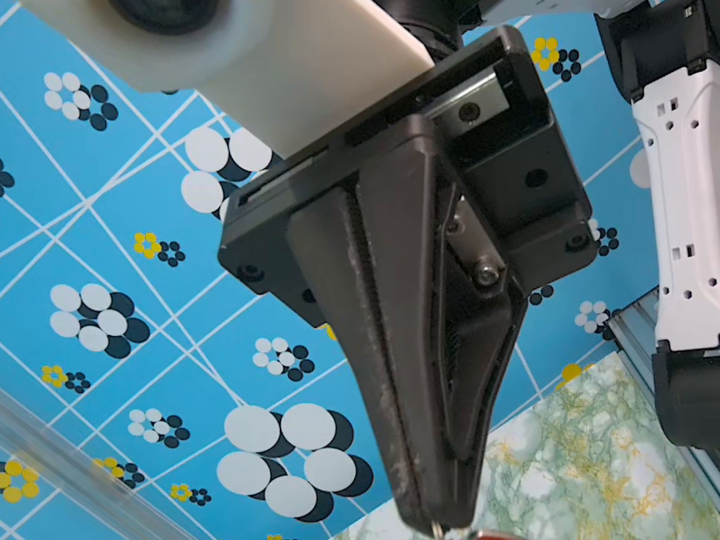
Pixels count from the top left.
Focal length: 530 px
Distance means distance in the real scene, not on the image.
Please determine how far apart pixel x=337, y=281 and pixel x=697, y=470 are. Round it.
The distance is about 40 cm.

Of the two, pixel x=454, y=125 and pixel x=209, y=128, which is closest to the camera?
Pixel x=454, y=125 is nearer.

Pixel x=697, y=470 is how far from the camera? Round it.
Maybe 38 cm.

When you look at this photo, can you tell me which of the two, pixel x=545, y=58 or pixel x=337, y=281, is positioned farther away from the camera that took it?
Pixel x=545, y=58, it's more distant.

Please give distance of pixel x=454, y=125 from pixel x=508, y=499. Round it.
Approximately 48 cm.

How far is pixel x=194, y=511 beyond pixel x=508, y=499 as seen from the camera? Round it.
That's about 32 cm.

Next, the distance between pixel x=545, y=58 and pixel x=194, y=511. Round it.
Best guess: 77 cm.

